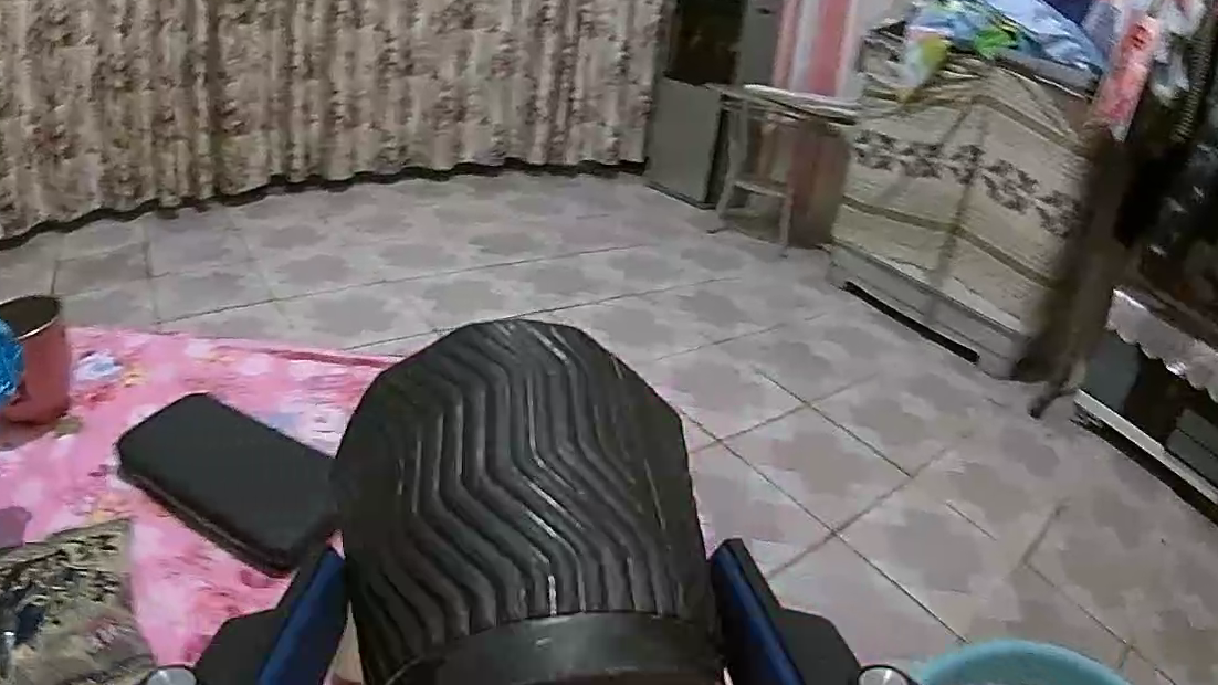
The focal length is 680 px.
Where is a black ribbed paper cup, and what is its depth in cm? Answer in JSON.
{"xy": [523, 531], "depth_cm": 9.4}
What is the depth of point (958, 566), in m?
1.00
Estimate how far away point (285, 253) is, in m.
1.90
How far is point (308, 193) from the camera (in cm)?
240.3
